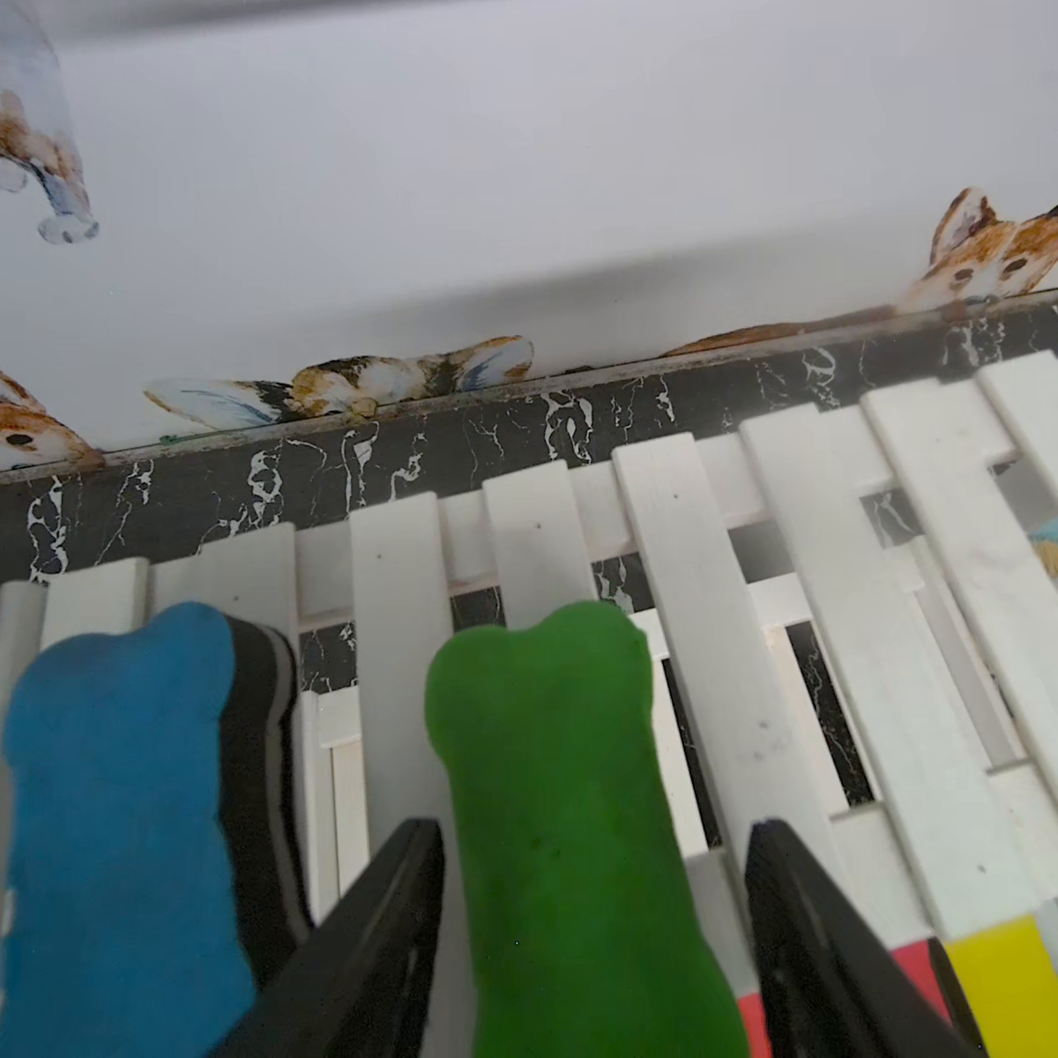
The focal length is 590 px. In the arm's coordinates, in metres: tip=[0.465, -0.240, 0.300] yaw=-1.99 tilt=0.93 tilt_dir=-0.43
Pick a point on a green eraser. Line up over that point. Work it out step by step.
Green eraser: at (559, 805)
Going straight down, the gripper lands at: (599, 851)
Error right in the picture ≈ -0.006 m
Error up in the picture ≈ 0.006 m
Picture right, in the arm's axes = (cos(yaw), sin(yaw)) = (cos(-1.99), sin(-1.99)) = (-0.407, -0.913)
Picture up, in the arm's axes = (-sin(yaw), cos(yaw)) = (0.913, -0.407)
Move = error right × picture right + error up × picture up = -0.006 × (-0.407, -0.913) + 0.006 × (0.913, -0.407) = (0.008, 0.003) m
Goal = tip + move = (0.465, -0.240) + (0.008, 0.003) = (0.473, -0.237) m
Length of the move = √(0.008² + 0.003²) = 0.009 m
Lined up to begin with (within 0.02 m)? 0.009 < 0.02, so yes
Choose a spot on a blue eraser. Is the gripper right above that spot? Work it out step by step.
Blue eraser: at (119, 805)
Going straight down, the gripper lands at: (599, 851)
Error right in the picture ≈ -0.072 m
Error up in the picture ≈ 0.006 m
Picture right, in the arm's axes = (cos(yaw), sin(yaw)) = (cos(-1.99), sin(-1.99)) = (-0.407, -0.913)
Picture up, in the arm's axes = (-sin(yaw), cos(yaw)) = (0.913, -0.407)
Move = error right × picture right + error up × picture up = -0.072 × (-0.407, -0.913) + 0.006 × (0.913, -0.407) = (0.035, 0.063) m
Goal = tip + move = (0.465, -0.240) + (0.035, 0.063) = (0.500, -0.177) m
Length of the move = √(0.035² + 0.063²) = 0.072 m
Lined up (within 0.02 m)? 0.072 ≥ 0.02, so no
